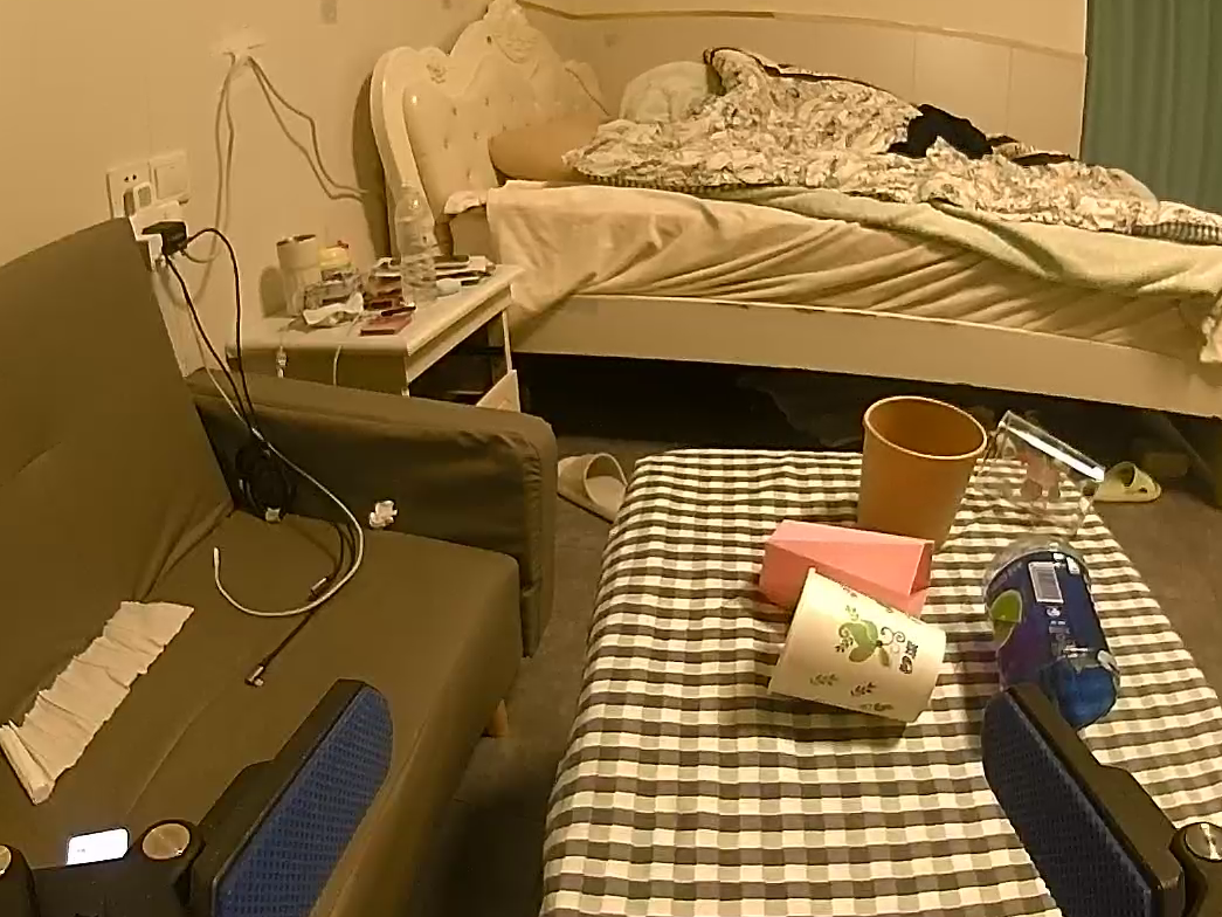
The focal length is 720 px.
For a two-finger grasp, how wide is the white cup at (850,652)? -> Approx. 2.2 in.
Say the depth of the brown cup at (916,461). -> Approx. 18.0 in.
